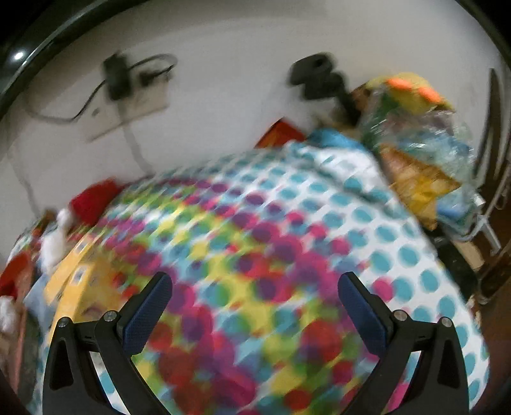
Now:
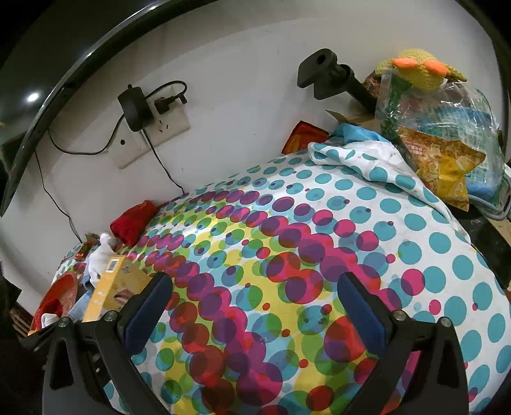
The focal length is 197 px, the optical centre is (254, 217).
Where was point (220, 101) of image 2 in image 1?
[205, 85]
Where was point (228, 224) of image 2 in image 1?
[195, 213]
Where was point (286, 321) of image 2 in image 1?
[258, 322]
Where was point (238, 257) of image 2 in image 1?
[205, 251]
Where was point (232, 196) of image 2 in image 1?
[201, 183]
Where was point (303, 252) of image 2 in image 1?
[274, 251]
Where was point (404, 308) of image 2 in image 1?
hidden
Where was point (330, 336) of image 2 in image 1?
[304, 339]
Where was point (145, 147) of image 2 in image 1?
[117, 121]
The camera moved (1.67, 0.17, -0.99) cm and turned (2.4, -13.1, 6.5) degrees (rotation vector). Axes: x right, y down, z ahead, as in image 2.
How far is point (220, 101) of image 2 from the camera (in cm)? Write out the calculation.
In image 1: (205, 85)
Lens distortion: too large to triangulate
Depth ≈ 28.2 cm
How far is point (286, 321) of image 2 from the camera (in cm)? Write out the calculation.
In image 1: (258, 322)
Lens distortion: too large to triangulate
Depth ≈ 13.2 cm
